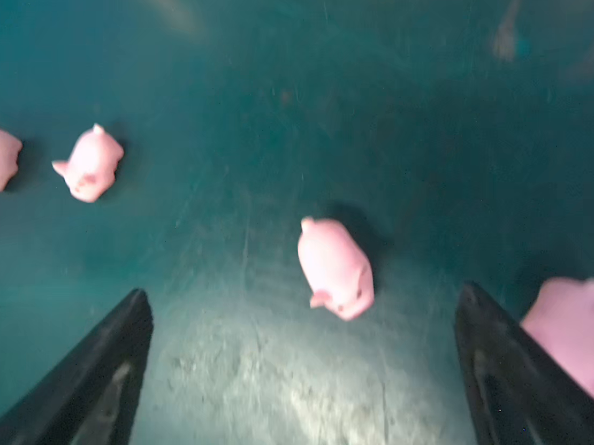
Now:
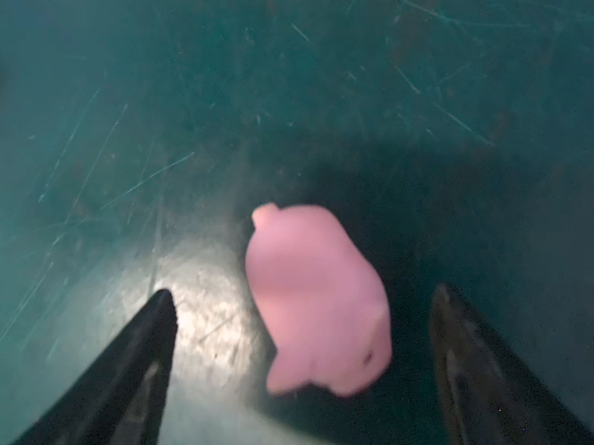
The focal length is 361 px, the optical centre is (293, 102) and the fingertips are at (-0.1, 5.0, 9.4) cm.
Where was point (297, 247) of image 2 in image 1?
[322, 238]
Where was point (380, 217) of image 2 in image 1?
[370, 229]
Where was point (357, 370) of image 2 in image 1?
[353, 301]
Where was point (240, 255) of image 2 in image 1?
[293, 250]
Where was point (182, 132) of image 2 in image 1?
[259, 184]
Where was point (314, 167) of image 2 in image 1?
[333, 202]
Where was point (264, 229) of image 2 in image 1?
[306, 231]
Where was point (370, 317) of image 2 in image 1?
[358, 273]
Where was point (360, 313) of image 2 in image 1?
[354, 271]
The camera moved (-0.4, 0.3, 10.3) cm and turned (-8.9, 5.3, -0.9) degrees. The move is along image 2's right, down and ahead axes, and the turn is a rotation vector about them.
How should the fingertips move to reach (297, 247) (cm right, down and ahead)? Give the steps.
Match in image 1: (322, 238)
Lens distortion: small, but non-square pixels can throw off triangulation
Estimated depth ≈ 9.3 cm
Right of the camera ≈ 0.1 cm
Down from the camera ≈ 3.5 cm
From the fingertips = (right, down, depth) − fingertips = (0.1, 3.5, 9.3) − (-0.1, 5.0, 9.4) = (0.2, -1.5, -0.1) cm
Is that point where the fingertips would close? maybe
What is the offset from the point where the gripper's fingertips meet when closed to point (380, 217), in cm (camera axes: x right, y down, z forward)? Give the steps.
Match in image 1: (370, 229)
Lens distortion: small
Without the rotation = (370, 229) rotated by (8.9, -5.3, 0.9) degrees = (332, 168)
Parallax in y = 168 − 217 = -49 px
Pixels from centre = 168 − 102 = 66 px
Depth = (focal length × move down − pixels from centre × move ahead) / parallax = (361 × 0.3 − 66 × 10.3) / (-49) = (108.3 − 679.8) / (-49) = -571.5 / (-49) = 11.7 cm
Right of the camera ≈ 2.8 cm
Down from the camera ≈ 3.5 cm
From the fingertips = (right, down, depth) − fingertips = (2.8, 3.5, 11.7) − (-0.1, 5.0, 9.4) = (2.9, -1.5, 2.3) cm
Is that point where the fingertips would close? no
